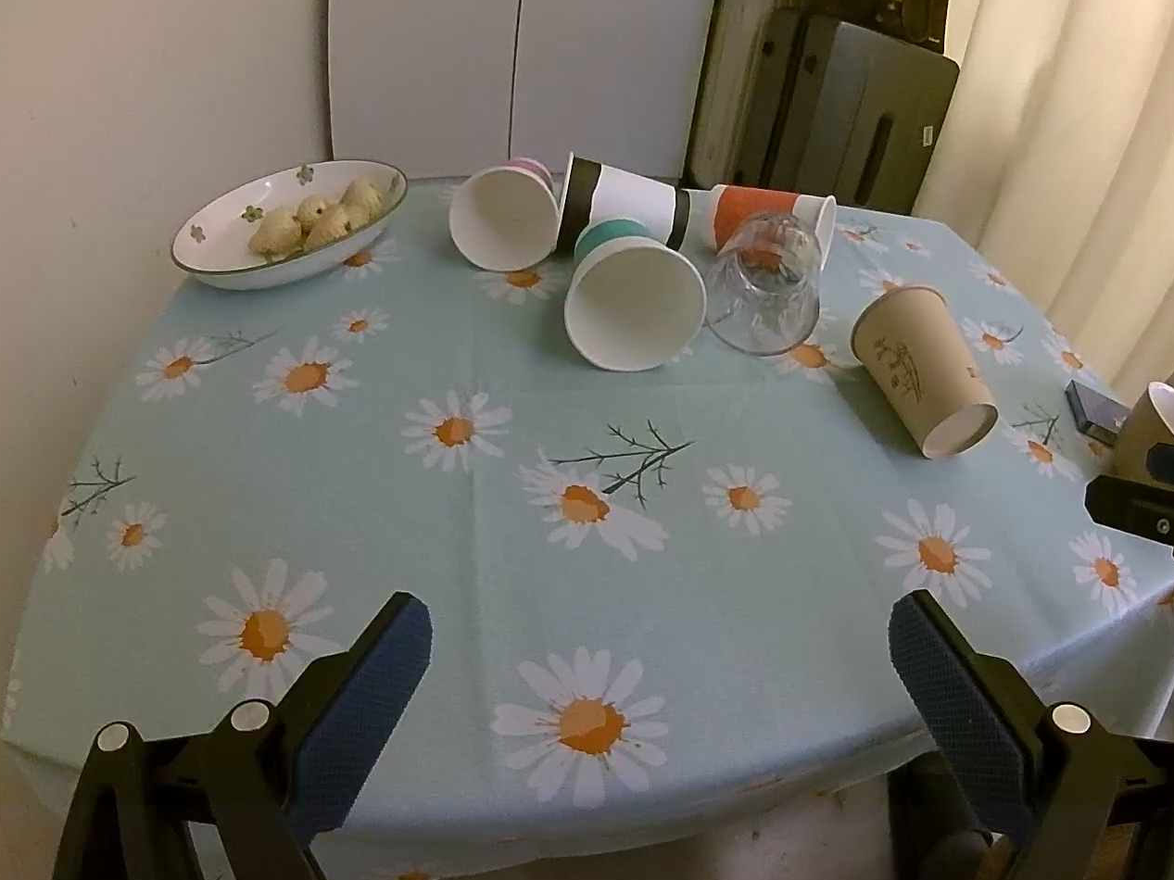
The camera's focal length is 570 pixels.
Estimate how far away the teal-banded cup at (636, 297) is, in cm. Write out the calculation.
Physical size ≈ 7.3 cm
Opposite edges: (569, 285), (705, 310)
Size in pixels = √((705 − 569)² + (310 − 285)²) = 138 px
Depth = focal length × physical size ÷ size in pixels = 570 × 7.3 ÷ 138 = 30.2 cm
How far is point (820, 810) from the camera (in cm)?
50.8
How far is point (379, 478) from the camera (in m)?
0.238
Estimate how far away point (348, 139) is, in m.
1.203
